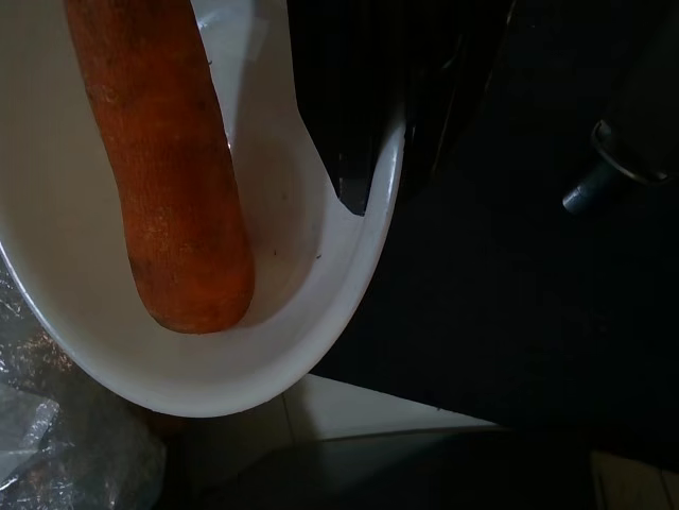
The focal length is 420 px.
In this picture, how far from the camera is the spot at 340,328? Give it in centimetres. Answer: 8.7 centimetres
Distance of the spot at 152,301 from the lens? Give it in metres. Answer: 0.110 metres
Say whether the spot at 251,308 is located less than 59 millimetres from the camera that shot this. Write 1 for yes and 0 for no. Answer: 0
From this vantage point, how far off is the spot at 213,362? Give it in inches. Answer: 4.7 inches
